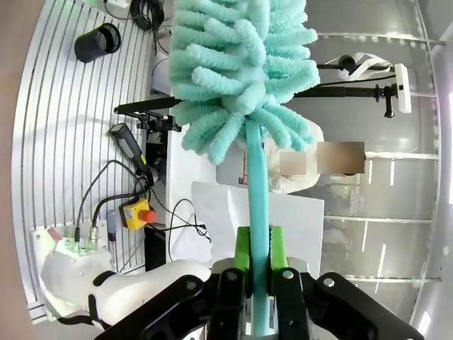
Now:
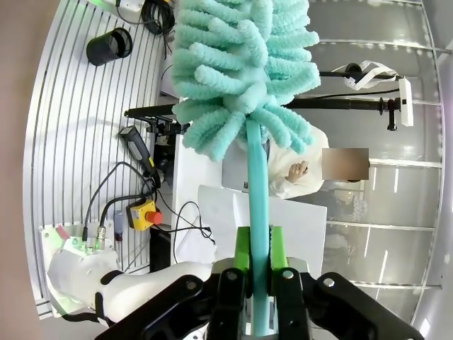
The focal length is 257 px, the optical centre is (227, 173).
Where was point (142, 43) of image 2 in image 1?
[131, 39]
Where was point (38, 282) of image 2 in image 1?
[31, 286]
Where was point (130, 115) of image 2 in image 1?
[120, 111]
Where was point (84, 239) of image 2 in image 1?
[77, 240]
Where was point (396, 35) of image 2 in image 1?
[389, 27]
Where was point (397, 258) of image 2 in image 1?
[395, 251]
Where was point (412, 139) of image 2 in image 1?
[408, 131]
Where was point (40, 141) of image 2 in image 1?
[29, 140]
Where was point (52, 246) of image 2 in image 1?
[44, 248]
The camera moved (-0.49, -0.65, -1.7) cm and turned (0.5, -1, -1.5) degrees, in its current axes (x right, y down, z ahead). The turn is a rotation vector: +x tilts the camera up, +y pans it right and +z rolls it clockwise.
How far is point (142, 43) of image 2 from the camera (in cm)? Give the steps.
In image 1: (131, 39)
Lens distortion: too large to triangulate
Estimated depth ≈ 74.0 cm
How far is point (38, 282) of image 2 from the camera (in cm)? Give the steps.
In image 1: (31, 286)
Lens distortion: too large to triangulate
Estimated depth ≈ 45.3 cm
